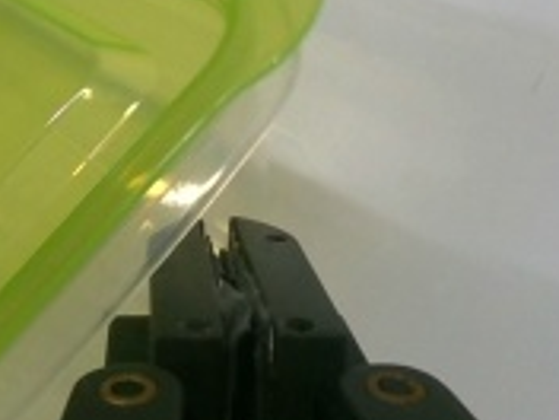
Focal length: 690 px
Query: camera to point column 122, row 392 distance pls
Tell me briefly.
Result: The camera is separated from point column 122, row 392 by 2.7 inches.
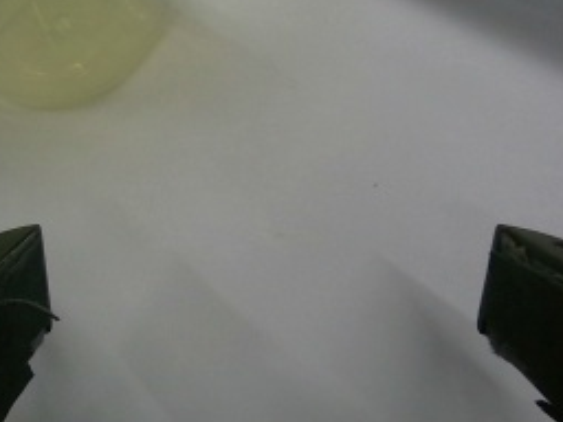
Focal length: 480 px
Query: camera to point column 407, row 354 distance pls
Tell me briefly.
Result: The camera is separated from point column 407, row 354 by 4.5 inches.
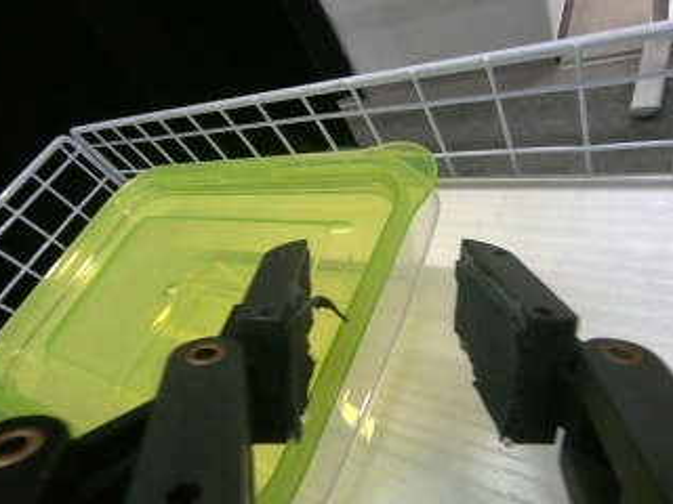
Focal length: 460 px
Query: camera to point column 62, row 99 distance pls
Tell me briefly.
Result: The camera is separated from point column 62, row 99 by 44.0 inches.
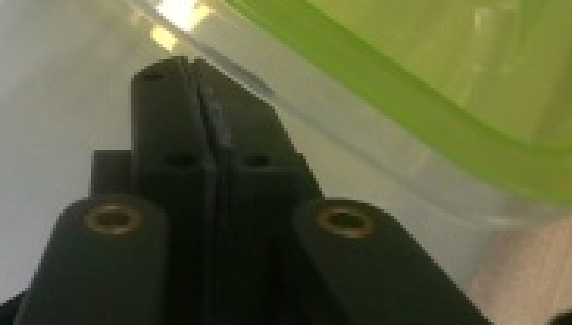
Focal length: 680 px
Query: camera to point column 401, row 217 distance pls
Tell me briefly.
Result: The camera is separated from point column 401, row 217 by 5.2 inches.
